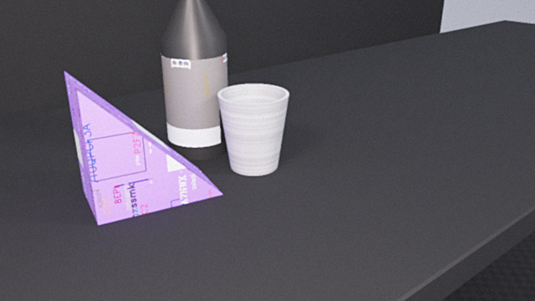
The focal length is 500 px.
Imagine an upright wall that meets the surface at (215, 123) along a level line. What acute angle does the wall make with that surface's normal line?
90 degrees

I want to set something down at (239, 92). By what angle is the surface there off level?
82 degrees

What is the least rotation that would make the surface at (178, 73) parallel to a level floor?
90 degrees

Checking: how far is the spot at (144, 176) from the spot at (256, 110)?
0.11 m

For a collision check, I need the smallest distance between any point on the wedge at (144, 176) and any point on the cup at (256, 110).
0.03 m

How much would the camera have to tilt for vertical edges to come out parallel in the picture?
23 degrees

